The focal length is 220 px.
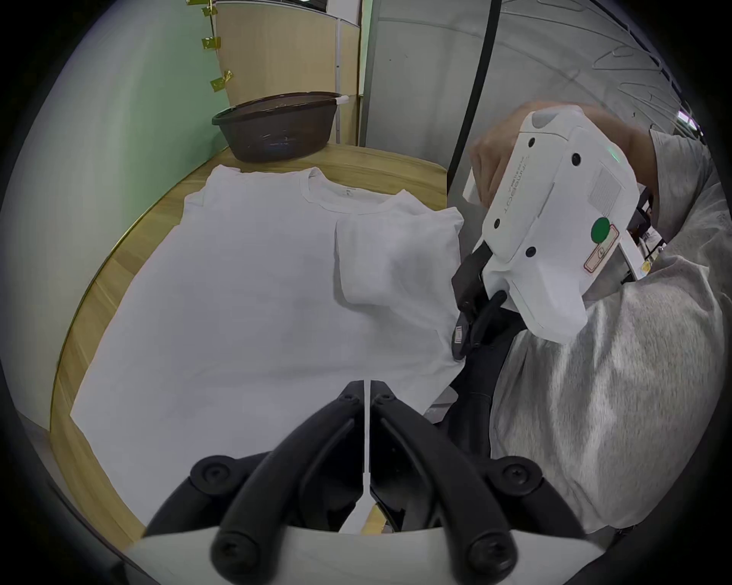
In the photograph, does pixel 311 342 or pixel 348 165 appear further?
pixel 348 165

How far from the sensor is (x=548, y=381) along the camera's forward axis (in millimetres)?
184

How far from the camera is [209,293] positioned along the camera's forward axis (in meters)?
0.247

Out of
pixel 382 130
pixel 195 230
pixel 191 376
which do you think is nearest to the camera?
pixel 191 376

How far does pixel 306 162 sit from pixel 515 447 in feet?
2.220

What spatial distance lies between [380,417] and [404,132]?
943 mm

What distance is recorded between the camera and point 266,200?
35.6 centimetres

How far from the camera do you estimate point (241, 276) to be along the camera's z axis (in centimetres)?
26.6

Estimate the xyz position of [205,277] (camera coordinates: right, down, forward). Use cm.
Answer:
(-23.5, -2.3, 26.0)

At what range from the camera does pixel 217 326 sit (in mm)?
224

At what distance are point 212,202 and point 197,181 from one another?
206mm

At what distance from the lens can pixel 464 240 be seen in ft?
3.326

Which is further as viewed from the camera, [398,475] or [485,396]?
[485,396]

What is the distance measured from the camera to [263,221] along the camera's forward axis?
1.073 ft

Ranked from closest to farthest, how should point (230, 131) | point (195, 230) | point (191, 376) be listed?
point (191, 376) < point (195, 230) < point (230, 131)

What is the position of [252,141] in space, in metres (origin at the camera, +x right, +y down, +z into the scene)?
(-0.274, -0.367, 0.392)

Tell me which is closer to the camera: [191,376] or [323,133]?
[191,376]

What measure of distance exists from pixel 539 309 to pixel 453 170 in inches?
20.48

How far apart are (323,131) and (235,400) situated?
0.607 meters

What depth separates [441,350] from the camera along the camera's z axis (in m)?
0.229

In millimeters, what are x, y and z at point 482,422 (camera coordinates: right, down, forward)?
(158, 176, 235)

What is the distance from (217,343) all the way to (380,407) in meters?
0.225

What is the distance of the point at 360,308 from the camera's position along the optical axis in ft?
0.828
